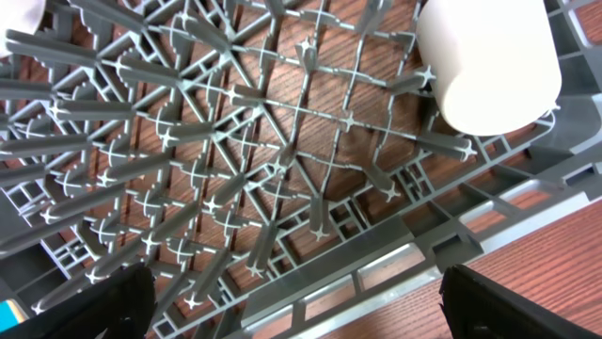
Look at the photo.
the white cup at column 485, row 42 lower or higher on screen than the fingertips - higher
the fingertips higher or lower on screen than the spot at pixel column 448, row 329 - higher
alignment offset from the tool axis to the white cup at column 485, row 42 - 0.099m right; 0.065m up
